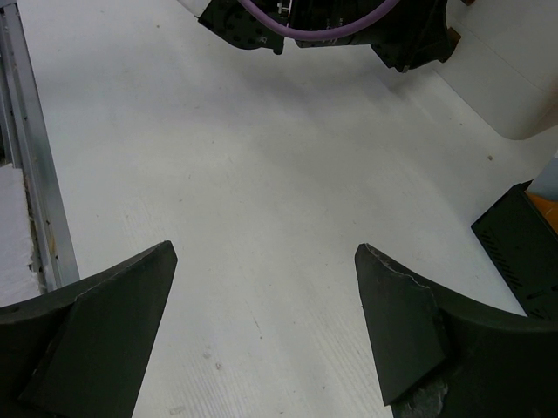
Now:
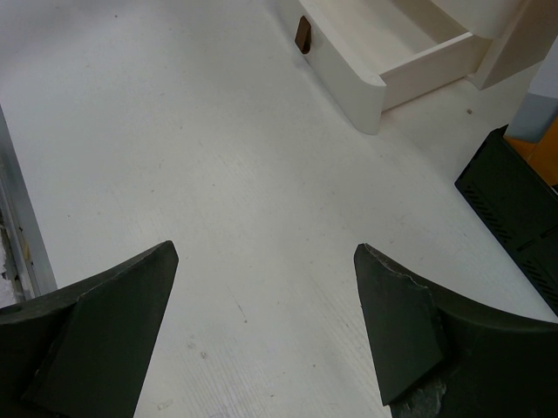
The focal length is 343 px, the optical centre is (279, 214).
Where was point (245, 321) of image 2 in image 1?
[261, 337]
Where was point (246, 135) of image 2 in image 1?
[275, 157]
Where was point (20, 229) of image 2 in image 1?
[47, 222]
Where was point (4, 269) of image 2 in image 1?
[31, 261]
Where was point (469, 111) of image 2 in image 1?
[490, 158]
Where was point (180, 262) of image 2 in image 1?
[202, 273]
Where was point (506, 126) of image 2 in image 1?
[528, 182]
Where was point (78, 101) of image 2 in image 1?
[114, 104]
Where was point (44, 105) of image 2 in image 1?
[82, 105]
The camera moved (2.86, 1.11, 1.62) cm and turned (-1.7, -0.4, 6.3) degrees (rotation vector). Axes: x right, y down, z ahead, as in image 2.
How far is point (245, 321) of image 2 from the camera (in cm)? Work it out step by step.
Same point in image 1: (261, 337)
Lens distortion: small
Without the rotation = (261, 337) rotated by (1.7, 0.4, -6.3) degrees = (276, 327)
Shift in x = 276 - 245 = 31 px
Pixels from centre = 276 - 279 = -3 px
Depth = (focal length * move right - pixels from centre * move ahead) / shift = (343 * 2.86 - (-3) * 1.62) / 31 = (980.98 - (-4.86)) / 31 = 985.84 / 31 = 31.8 cm
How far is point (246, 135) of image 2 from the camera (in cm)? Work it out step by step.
Same point in image 1: (275, 157)
Lens distortion: small
Without the rotation = (275, 157) rotated by (1.7, 0.4, -6.3) degrees = (271, 147)
Shift in x = 271 - 246 = 25 px
Pixels from centre = 271 - 279 = -8 px
Depth = (focal length * move right - pixels from centre * move ahead) / shift = (343 * 2.86 - (-8) * 1.62) / 25 = (980.98 - (-12.96)) / 25 = 993.94 / 25 = 39.8 cm
